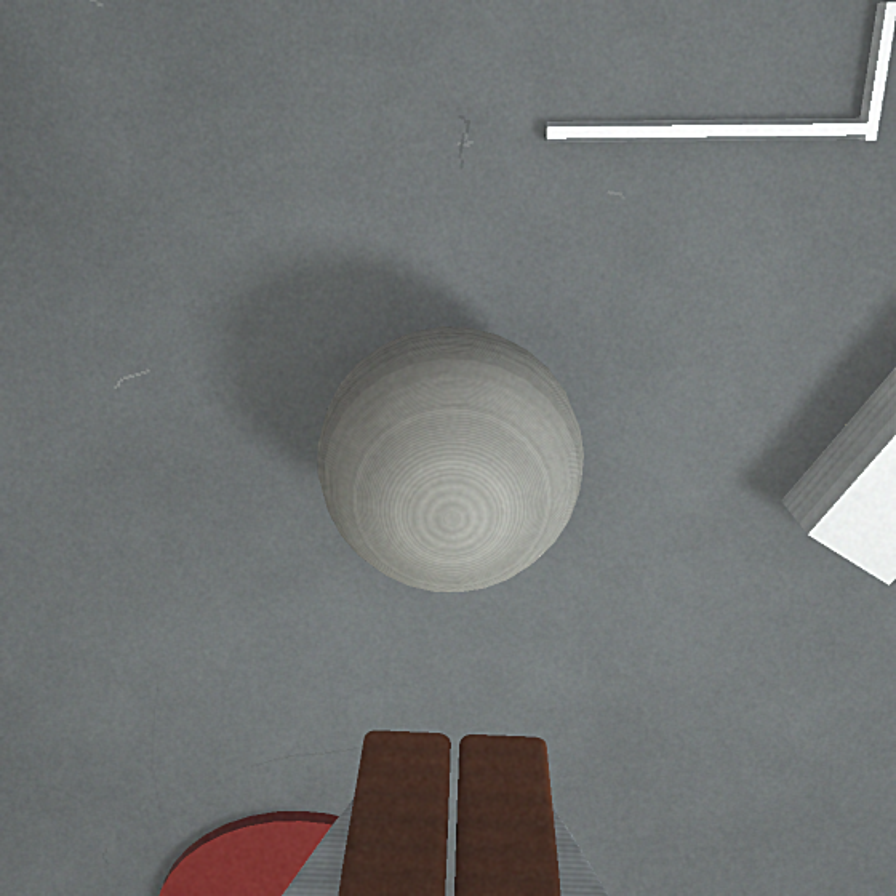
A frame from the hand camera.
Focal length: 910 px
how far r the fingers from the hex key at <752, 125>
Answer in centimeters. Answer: ~15.8 cm
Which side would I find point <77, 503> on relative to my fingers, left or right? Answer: left
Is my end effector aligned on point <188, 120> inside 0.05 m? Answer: no
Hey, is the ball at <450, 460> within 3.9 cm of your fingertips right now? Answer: no
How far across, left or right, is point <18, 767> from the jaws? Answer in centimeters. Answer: left by 12.9 cm
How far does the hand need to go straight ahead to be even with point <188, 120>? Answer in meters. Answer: ~0.134 m
